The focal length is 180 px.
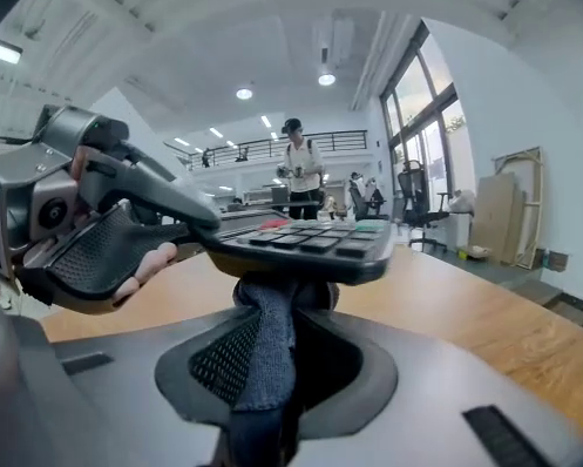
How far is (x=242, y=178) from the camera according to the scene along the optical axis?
629.6 centimetres

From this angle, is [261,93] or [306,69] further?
[261,93]

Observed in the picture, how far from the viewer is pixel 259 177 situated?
6.55 metres

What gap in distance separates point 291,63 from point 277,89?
3.871 feet

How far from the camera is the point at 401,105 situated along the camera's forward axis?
3.64m

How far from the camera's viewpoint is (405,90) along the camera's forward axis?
329.7 centimetres

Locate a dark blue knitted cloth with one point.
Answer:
(263, 352)

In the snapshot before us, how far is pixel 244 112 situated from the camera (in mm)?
5610

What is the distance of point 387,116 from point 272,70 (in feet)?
12.79

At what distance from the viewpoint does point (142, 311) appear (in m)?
0.30

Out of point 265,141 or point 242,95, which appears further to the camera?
point 265,141

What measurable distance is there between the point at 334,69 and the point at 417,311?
6.61 metres

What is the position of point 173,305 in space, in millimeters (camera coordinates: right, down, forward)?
(-266, 168, 340)

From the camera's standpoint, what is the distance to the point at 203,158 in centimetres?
618.8

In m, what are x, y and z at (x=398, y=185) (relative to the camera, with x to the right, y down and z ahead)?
(3.077, -1.320, 4.558)

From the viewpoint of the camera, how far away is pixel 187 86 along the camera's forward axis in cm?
420.7

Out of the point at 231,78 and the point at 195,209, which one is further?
the point at 231,78

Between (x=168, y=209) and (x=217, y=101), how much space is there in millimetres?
7454
